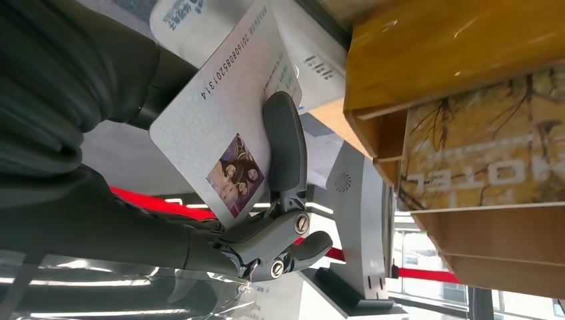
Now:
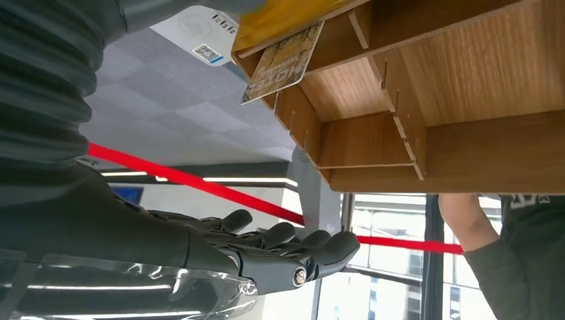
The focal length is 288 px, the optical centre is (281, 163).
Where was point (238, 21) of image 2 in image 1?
[342, 64]
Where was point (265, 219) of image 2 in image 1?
hidden
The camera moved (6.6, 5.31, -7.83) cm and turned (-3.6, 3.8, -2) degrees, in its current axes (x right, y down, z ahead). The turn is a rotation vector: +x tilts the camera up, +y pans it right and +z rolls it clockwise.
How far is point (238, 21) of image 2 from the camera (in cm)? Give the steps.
Same point in image 1: (342, 64)
Lens distortion: small
Without the rotation = (342, 64) rotated by (3.6, -3.8, 2) degrees = (327, 47)
Shift in x = 327 - 238 = 89 px
Pixels from centre = 327 - 281 = 46 px
Depth = (focal length * move right - pixels from centre * move ahead) / shift = (288 * 6.6 - 46 * (-7.83)) / 89 = (1900.8 - (-360.18)) / 89 = 2260.98 / 89 = 25.4 cm
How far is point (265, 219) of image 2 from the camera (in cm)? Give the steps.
Same point in image 1: hidden, so can't triangulate
Depth by eye ~ 342.0 cm
